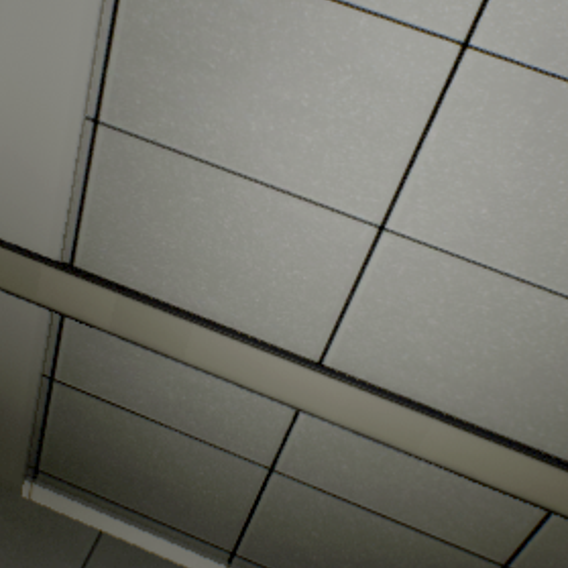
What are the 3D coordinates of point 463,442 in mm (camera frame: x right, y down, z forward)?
(509, 453, 1963)

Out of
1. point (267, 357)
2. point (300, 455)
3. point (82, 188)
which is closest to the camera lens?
point (82, 188)

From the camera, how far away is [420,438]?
1986mm

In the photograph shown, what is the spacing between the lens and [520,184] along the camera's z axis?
5.23 ft

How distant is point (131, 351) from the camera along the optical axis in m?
2.09

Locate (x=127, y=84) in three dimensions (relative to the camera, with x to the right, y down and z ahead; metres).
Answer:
(-0.41, -0.52, 1.64)

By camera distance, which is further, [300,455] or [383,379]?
[300,455]

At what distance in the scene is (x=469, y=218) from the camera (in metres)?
1.66

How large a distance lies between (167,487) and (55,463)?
17.6 inches

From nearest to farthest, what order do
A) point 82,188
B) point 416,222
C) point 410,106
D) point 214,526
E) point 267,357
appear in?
1. point 410,106
2. point 416,222
3. point 82,188
4. point 267,357
5. point 214,526

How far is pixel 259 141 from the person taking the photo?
5.42 feet

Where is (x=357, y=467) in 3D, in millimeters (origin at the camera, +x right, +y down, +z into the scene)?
(226, 582, 2153)

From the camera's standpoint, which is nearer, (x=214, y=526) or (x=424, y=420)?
(x=424, y=420)

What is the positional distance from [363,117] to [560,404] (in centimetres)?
98

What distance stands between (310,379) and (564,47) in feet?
3.56

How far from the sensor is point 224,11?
1.50 m

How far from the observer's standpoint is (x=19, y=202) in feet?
6.09

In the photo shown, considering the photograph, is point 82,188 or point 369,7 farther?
point 82,188

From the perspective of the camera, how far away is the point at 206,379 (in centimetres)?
209

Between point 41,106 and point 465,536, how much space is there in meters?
1.86

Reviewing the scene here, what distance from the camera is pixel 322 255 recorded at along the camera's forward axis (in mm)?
1787

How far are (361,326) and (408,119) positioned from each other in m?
0.61

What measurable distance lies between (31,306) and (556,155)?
157 centimetres
